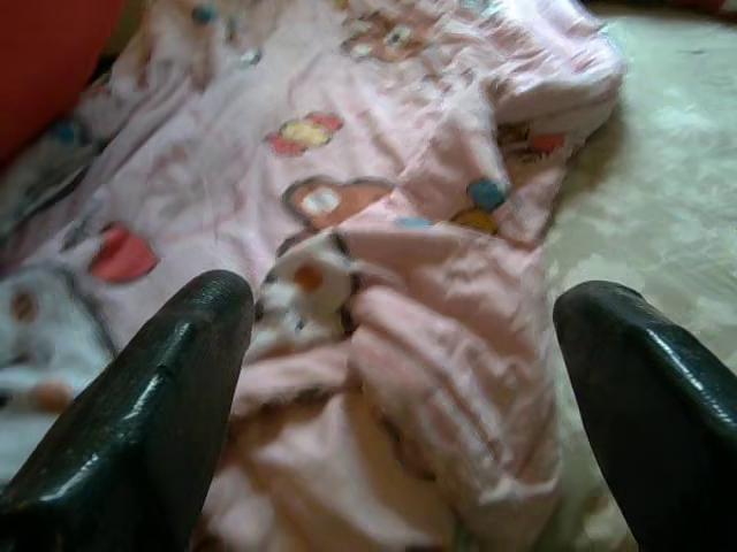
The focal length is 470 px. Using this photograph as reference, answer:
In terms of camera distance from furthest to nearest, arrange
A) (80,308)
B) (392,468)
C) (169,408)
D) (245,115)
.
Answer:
(245,115)
(80,308)
(392,468)
(169,408)

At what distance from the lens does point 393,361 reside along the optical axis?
10.96 inches

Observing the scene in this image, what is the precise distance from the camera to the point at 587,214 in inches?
19.05

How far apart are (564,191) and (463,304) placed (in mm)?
269

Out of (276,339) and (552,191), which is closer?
(276,339)

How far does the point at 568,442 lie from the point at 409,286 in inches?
6.05

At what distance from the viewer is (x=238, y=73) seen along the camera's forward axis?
53.8cm

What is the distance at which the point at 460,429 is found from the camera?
0.266 metres

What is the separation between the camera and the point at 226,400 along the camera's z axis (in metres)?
0.087

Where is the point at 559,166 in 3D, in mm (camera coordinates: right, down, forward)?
(195, -117, 484)

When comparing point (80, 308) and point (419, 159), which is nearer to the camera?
point (80, 308)

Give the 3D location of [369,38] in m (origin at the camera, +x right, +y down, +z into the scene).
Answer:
(-0.007, -0.372, 0.714)

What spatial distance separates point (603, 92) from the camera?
52.4cm

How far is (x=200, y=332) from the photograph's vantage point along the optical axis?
0.241 ft

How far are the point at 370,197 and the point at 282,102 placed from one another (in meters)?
0.187

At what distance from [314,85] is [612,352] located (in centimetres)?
58.5

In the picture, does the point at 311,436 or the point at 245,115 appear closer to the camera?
the point at 311,436

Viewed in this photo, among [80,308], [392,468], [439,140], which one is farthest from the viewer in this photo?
[439,140]

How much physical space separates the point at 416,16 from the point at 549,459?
727 mm

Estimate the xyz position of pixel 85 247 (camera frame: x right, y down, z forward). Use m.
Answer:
(-0.219, -0.022, 0.347)

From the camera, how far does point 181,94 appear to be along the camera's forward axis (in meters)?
0.526

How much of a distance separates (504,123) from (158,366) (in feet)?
1.492

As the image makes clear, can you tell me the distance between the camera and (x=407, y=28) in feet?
2.403
